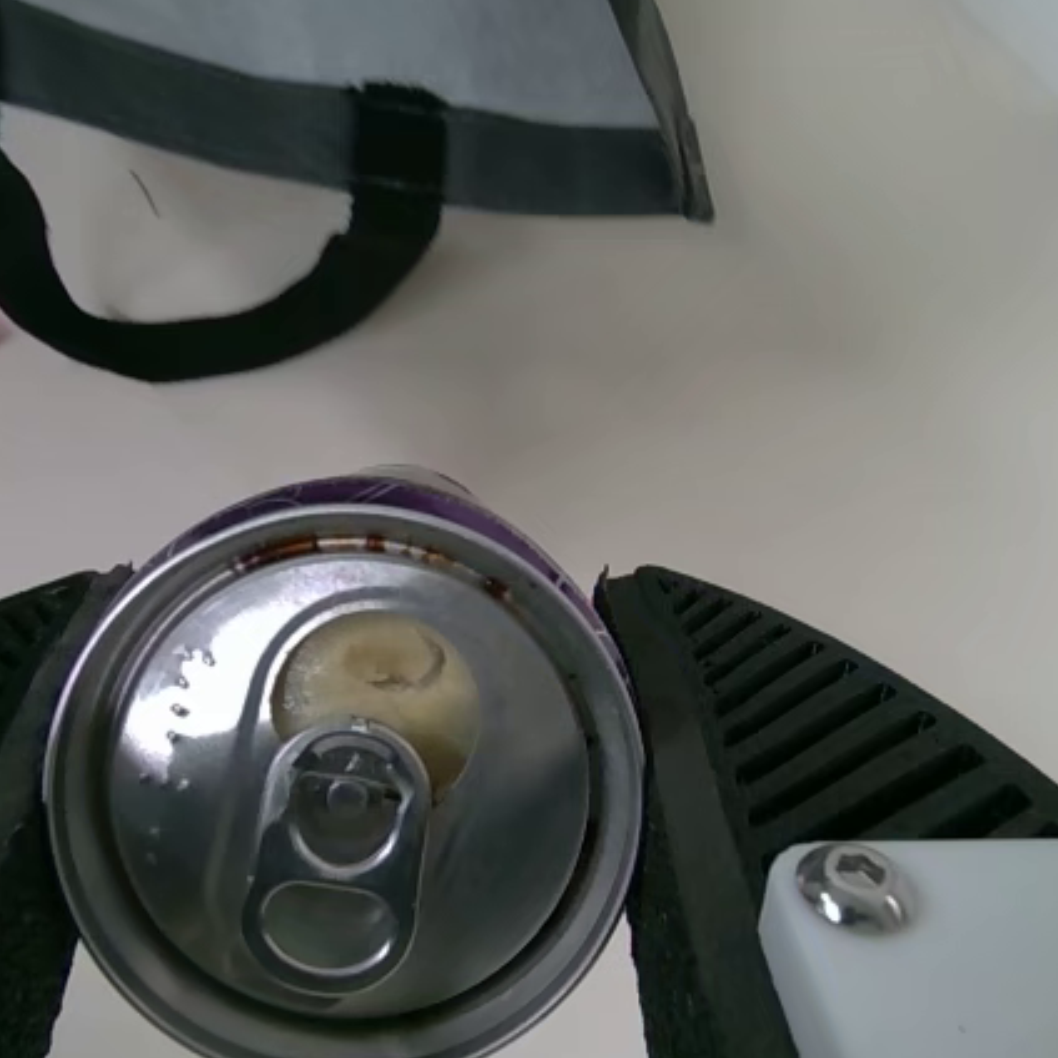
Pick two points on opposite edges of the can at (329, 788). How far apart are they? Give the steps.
Real span ≈ 5.4 cm
Edge pixels: (55, 857), (631, 713)
Span in the image = √((631 − 55)² + (857 − 713)²) = 594 px
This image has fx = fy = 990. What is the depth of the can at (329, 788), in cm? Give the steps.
Distance = focal length × real span ÷ span in the image = 990 × 5.4 ÷ 594 = 9.0 cm
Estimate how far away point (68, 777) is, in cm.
9.0
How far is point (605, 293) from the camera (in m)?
0.372
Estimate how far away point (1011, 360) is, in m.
0.374
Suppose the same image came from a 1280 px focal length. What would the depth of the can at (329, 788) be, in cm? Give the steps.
Distance = focal length × real span ÷ span in the image = 1280 × 5.4 ÷ 594 = 11.6 cm
